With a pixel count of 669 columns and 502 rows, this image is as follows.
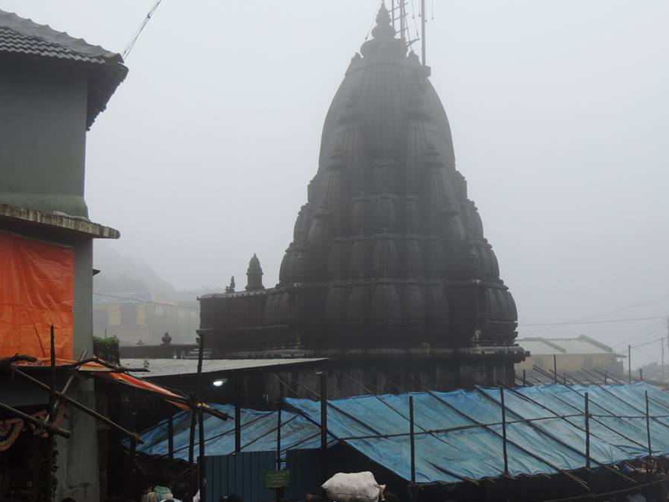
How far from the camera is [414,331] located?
27.0m

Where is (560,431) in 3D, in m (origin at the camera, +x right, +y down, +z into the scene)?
(6.06, 4.85, 22.07)

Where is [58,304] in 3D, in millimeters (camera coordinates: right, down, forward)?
(-4915, 951, 14673)

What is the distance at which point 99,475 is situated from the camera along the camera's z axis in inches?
680

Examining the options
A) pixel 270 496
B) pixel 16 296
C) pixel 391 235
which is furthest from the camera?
pixel 391 235

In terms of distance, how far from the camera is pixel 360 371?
26565 millimetres

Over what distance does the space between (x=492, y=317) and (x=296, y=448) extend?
13.0 m

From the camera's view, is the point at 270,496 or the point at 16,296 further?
the point at 270,496

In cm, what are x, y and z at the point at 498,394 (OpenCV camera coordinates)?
(477, 418, 2390)

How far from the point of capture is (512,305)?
30062mm

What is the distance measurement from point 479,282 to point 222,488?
1496cm

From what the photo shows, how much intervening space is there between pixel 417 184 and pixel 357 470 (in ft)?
47.6

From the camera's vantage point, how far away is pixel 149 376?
16.3 meters

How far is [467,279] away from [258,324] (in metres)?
7.82

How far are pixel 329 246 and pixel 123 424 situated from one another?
34.6 feet

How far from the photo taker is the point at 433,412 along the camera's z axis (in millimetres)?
21133

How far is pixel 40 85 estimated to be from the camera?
1567 cm

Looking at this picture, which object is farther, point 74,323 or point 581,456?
point 581,456

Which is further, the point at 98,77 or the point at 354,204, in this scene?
the point at 354,204

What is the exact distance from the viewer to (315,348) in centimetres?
2779

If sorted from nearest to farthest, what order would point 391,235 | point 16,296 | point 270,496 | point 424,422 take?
1. point 16,296
2. point 270,496
3. point 424,422
4. point 391,235

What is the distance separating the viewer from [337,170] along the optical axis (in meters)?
30.0

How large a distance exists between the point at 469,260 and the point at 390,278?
316 cm
